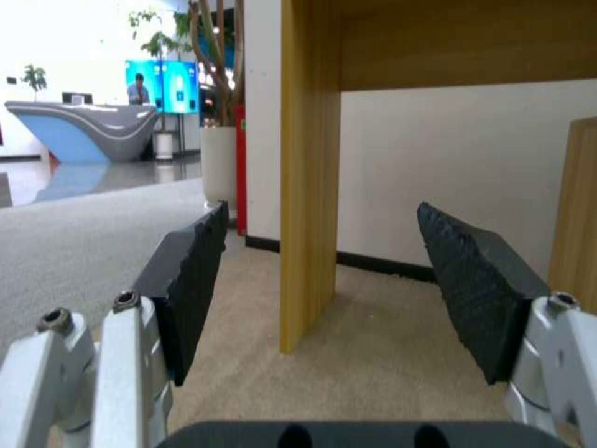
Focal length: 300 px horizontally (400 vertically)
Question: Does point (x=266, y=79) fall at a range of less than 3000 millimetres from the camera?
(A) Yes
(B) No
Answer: (A)

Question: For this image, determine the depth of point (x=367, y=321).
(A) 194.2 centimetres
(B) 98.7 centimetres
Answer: (B)

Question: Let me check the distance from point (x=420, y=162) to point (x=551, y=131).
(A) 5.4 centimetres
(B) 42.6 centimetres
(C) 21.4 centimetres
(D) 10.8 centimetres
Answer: (B)

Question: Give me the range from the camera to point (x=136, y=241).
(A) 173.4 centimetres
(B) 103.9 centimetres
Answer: (A)

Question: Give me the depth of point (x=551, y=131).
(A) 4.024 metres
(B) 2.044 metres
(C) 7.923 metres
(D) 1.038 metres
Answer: (D)

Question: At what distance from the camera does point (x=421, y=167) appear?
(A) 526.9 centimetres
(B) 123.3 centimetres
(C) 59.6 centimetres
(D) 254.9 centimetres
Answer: (B)

